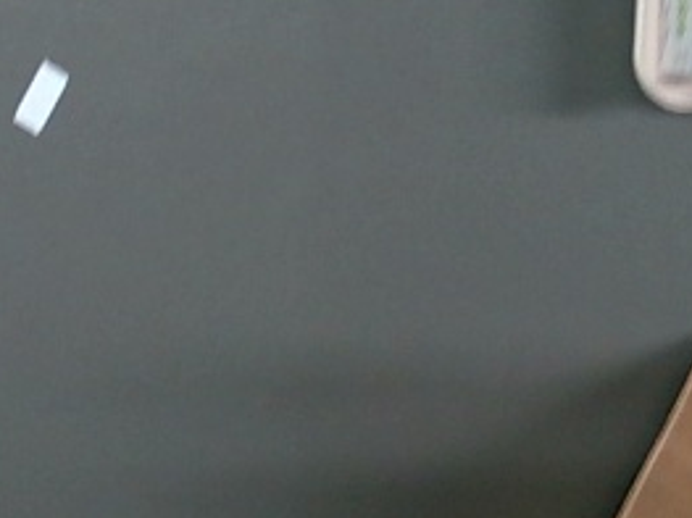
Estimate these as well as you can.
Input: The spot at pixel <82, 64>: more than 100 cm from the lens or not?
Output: no
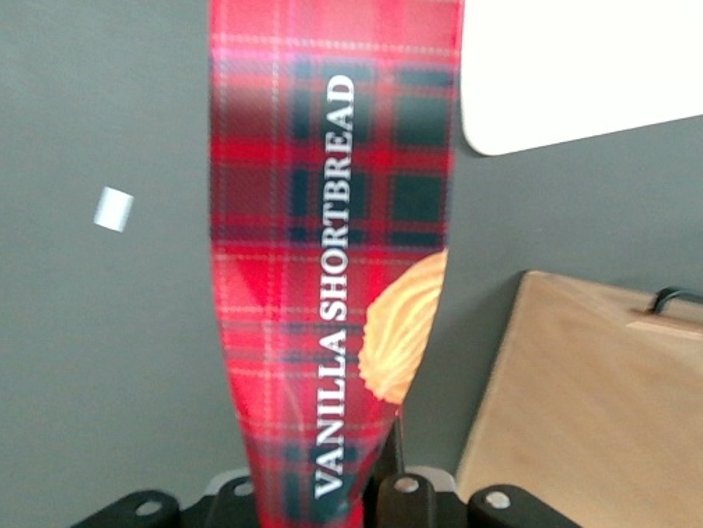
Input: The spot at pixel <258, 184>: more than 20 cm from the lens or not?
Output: no
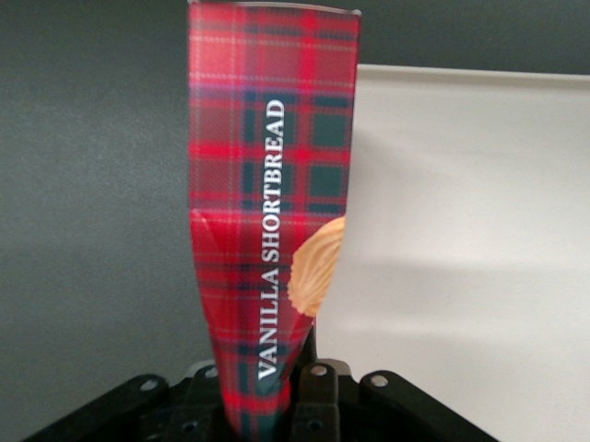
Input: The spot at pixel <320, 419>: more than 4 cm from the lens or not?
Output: yes
